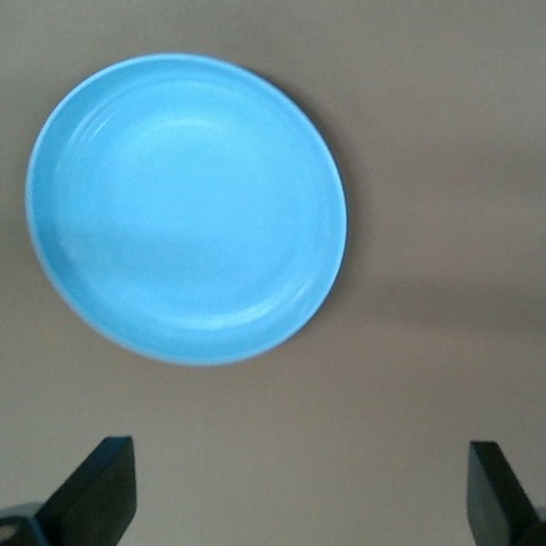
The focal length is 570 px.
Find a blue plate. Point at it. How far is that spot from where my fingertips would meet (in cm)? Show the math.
Where the fingertips would meet: pixel (306, 454), depth ~ 16.4 cm
Blue plate: pixel (188, 215), depth ~ 37.0 cm
Forward = object depth - fingertip depth = 37.0 - 16.4 = 20.6 cm
Right of the fingertips ~ -9.0 cm
Down from the fingertips ~ -8.1 cm
Straight-line distance = sqrt(forward**2 + right**2 + down**2) = sqrt(20.6**2 + (-9.0)**2 + (-8.1)**2) = 23.9 cm
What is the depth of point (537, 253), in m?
0.377
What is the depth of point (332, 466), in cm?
43.4
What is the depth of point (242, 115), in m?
0.347
